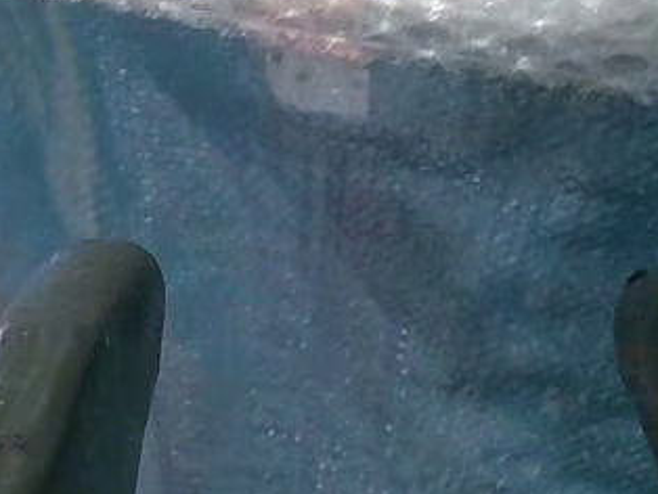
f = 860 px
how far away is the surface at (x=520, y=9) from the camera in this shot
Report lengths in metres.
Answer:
It's about 0.140 metres away.
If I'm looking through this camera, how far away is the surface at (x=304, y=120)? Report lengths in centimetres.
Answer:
Estimated at 18.2 centimetres.
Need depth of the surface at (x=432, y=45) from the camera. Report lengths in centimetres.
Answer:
Around 15.2 centimetres.
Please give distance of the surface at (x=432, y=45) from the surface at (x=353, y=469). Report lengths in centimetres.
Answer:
Close to 14.8 centimetres.
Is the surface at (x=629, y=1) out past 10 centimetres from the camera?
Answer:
Yes.
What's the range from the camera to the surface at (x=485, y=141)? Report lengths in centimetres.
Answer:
Depth: 17.4 centimetres.
